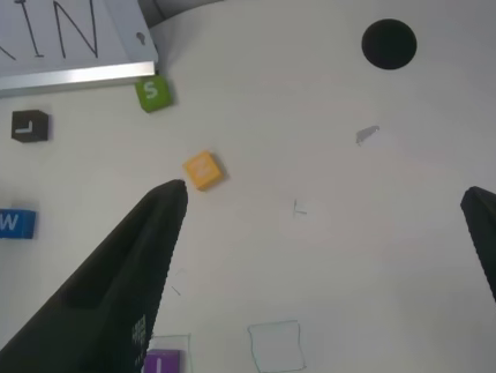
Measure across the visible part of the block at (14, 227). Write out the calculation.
Physical size: about 2.9 cm
Opposite edges: (14, 209), (14, 238)
Apparent size = 238 - 209 = 29 px
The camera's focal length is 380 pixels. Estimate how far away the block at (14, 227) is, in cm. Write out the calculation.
Depth = focal length * physical size / apparent size = 380 * 2.9 / 29 = 38.0 cm
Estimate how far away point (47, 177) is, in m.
0.395
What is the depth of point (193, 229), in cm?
38.3
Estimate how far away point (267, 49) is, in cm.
40.5
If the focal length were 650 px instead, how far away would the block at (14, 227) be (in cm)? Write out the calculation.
Depth = focal length * physical size / apparent size = 650 * 2.9 / 29 = 65.0 cm
